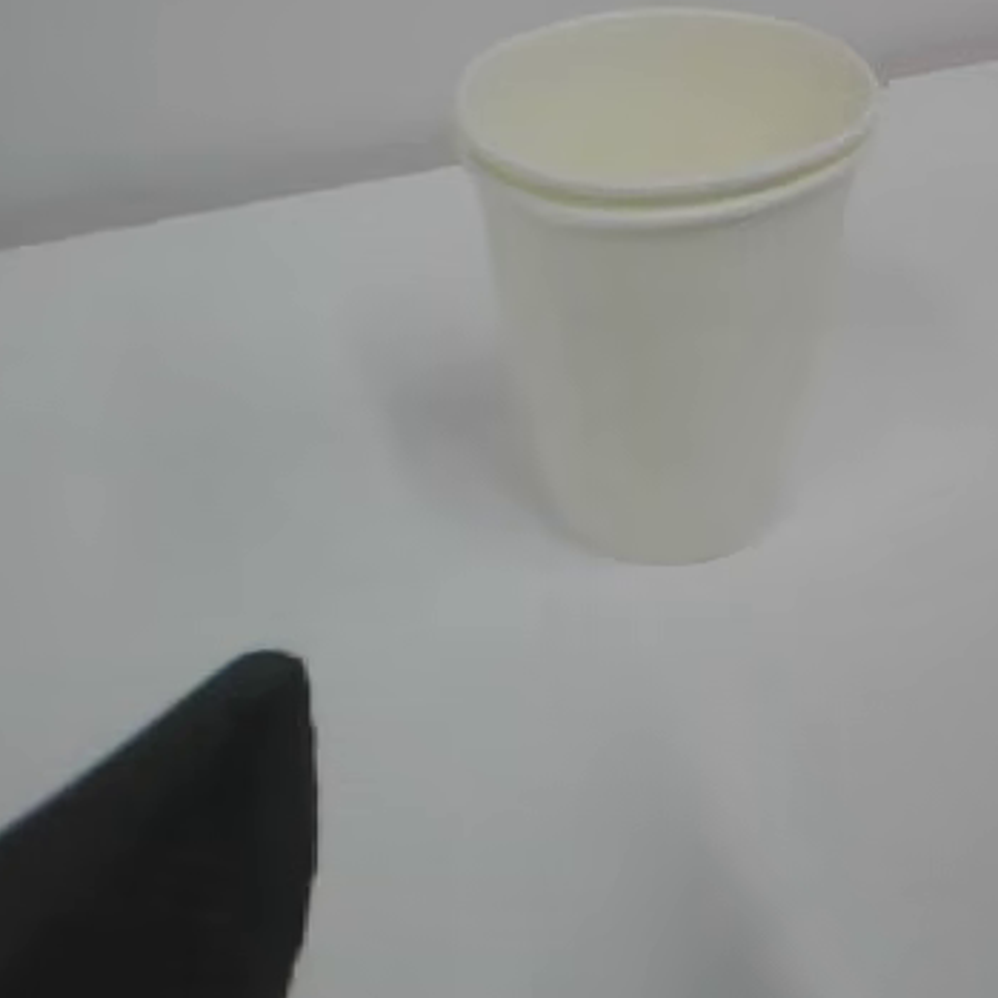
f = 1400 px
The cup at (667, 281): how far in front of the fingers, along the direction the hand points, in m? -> 0.114 metres
